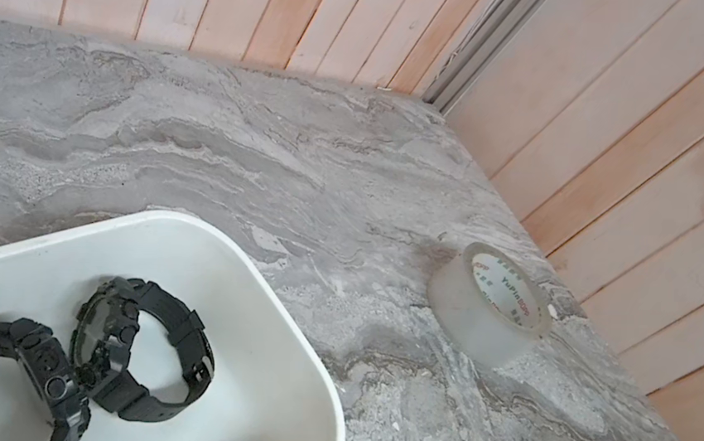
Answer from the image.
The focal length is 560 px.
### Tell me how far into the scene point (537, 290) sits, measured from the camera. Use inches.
22.0

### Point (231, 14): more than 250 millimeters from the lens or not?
Yep.

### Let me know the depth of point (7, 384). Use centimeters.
24.1

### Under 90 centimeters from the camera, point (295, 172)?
Yep.

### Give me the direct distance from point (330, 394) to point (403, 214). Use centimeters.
31.8

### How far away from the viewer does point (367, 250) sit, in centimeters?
51.0

